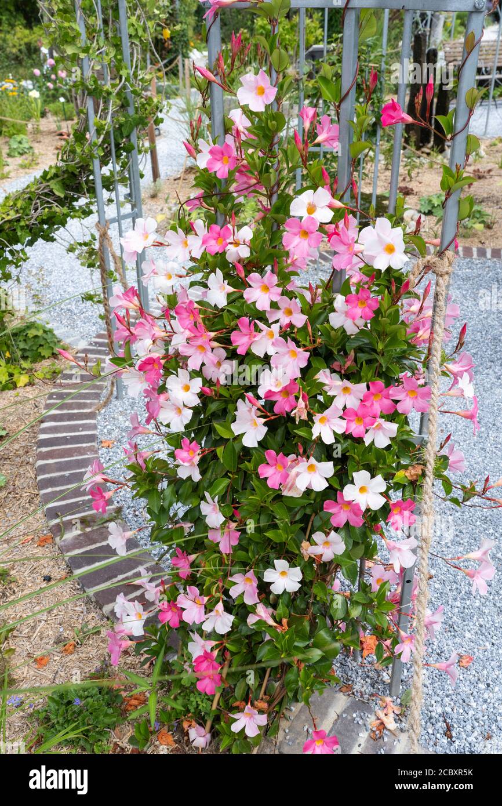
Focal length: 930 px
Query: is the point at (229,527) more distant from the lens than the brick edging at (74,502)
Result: No
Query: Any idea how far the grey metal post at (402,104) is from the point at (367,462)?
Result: 2 ft
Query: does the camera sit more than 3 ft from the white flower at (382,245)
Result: Yes
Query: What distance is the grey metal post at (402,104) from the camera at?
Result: 6 ft
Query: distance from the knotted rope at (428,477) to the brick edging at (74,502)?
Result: 5 ft
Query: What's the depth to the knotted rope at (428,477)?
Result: 5 ft
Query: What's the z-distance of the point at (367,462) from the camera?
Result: 5 ft
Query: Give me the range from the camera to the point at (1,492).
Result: 9 ft
